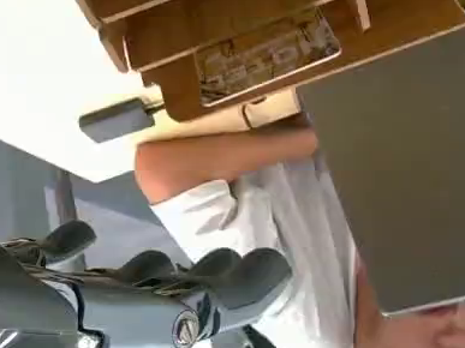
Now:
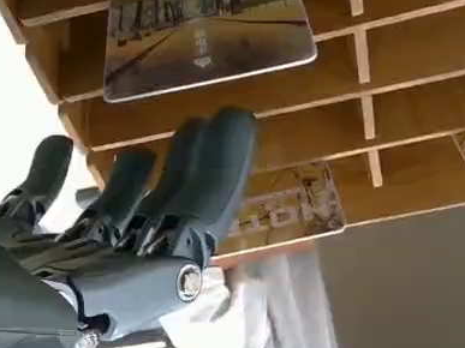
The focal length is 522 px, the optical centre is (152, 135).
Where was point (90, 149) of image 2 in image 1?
[102, 21]
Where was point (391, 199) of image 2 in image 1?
[380, 38]
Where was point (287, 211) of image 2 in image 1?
[288, 50]
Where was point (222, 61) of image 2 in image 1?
out of view
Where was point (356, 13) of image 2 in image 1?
out of view
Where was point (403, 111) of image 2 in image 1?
out of view
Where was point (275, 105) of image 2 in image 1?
out of view
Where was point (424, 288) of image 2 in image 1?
[416, 148]
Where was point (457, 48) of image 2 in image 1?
out of view
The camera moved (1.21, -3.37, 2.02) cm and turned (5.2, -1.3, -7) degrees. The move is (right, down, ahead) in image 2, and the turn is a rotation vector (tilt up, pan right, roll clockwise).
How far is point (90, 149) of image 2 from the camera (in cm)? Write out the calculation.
Match in image 1: (102, 21)
Lens distortion: small
With the camera's turn undone = (102, 21) rotated by (-5.2, 1.3, 7) degrees = (126, 65)
Disparity in y = 65 - 149 = -84 px
Pixels from centre = 65 - 135 = -70 px
Depth = (focal length * move down - pixels from centre * move ahead) / disparity = (522 * (-3.37) - (-70) * 2.02) / (-84) = (-1759.14 - (-141.4)) / (-84) = -1617.74 / (-84) = 19.3 cm
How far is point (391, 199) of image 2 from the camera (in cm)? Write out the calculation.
Match in image 1: (380, 38)
Lens distortion: small
With the camera's turn undone = (380, 38) rotated by (-5.2, 1.3, 7) degrees = (399, 115)
Disparity in y = 115 - 199 = -84 px
Pixels from centre = 115 - 135 = -20 px
Depth = (focal length * move down - pixels from centre * move ahead) / disparity = (522 * (-3.37) - (-20) * 2.02) / (-84) = (-1759.14 - (-40.4)) / (-84) = -1718.74 / (-84) = 20.5 cm
